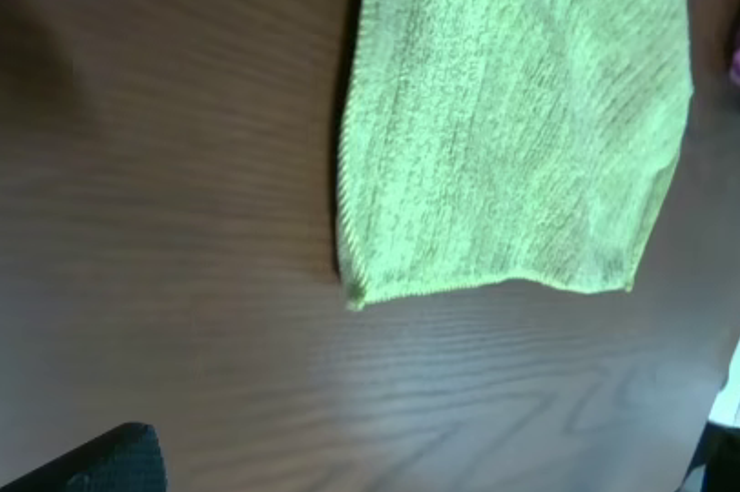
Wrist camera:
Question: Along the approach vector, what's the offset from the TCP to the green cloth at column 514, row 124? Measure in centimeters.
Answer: around 18.9 cm

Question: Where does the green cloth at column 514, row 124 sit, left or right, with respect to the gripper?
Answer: right

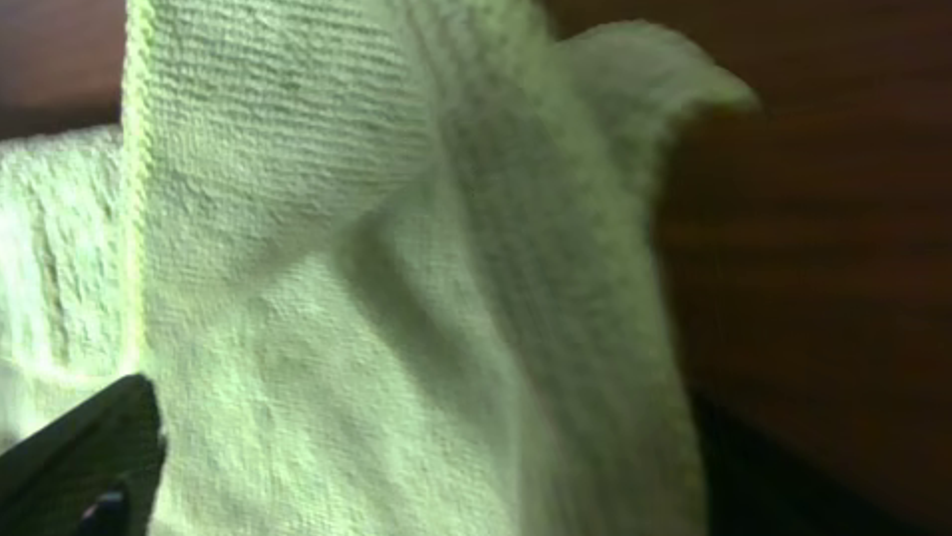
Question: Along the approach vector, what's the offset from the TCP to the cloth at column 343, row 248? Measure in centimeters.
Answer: around 2.9 cm

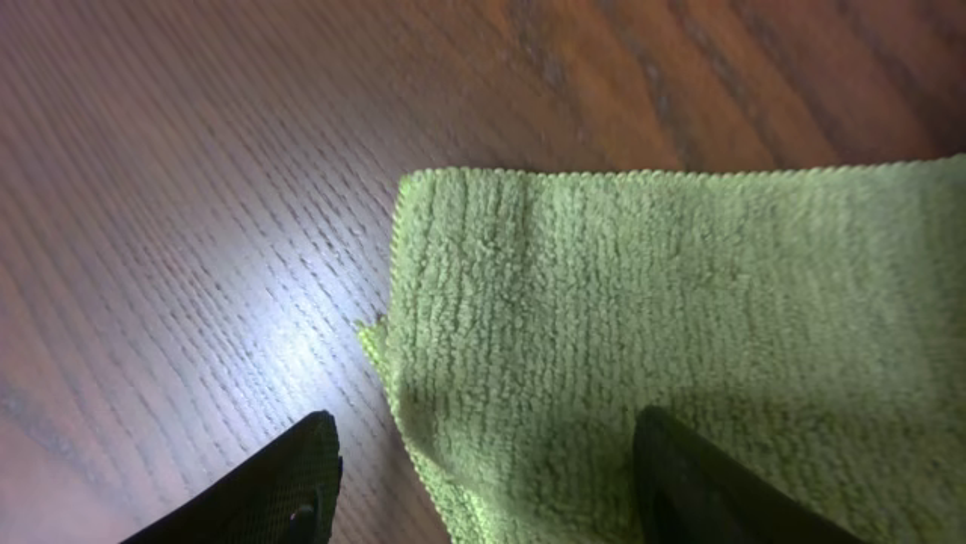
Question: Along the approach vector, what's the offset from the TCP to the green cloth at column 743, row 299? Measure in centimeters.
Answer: around 3.1 cm

